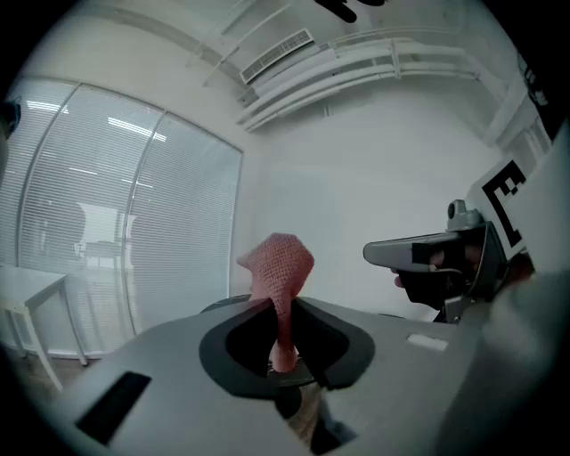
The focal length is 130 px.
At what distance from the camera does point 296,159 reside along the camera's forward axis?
1544mm

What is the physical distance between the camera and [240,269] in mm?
1604

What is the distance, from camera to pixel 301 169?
1477 millimetres

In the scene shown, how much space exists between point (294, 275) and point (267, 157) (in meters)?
2.118

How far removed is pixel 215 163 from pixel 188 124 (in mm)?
572

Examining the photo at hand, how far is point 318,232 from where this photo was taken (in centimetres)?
125.2

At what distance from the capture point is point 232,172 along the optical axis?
5.262ft

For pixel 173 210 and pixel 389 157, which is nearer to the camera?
pixel 389 157

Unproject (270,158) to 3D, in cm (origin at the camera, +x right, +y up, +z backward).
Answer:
(-21.1, 102.9, -183.5)

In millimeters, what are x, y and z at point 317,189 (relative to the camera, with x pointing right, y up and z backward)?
(334, 406, -1320)

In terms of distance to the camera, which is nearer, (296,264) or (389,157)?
(296,264)

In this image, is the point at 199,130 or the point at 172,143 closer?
the point at 172,143

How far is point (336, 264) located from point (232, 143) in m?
1.907

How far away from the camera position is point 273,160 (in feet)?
5.841

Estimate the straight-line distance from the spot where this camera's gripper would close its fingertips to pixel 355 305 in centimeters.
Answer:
115.2

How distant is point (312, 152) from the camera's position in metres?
1.420

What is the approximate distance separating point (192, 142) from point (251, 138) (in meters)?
0.933

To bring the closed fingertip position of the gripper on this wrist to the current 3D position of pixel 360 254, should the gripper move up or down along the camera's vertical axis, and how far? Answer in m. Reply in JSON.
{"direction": "down", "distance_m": 0.152}

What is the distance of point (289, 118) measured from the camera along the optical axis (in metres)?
1.753

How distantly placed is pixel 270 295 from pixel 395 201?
4.012 ft

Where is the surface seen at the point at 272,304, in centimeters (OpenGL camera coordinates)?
(-0.8, -5.4, -9.0)

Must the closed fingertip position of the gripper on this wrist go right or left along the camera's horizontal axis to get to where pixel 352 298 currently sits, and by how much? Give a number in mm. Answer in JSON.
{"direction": "right", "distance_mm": 545}

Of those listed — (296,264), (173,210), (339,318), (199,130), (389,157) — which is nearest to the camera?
(339,318)

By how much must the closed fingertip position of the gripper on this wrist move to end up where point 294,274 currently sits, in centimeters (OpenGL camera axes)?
(-0.1, 1.8, 1.0)

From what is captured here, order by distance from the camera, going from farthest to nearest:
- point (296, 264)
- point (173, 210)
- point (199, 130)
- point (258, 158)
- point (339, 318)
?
1. point (258, 158)
2. point (199, 130)
3. point (173, 210)
4. point (296, 264)
5. point (339, 318)

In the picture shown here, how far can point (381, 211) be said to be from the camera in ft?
3.095

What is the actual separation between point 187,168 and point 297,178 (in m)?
1.203
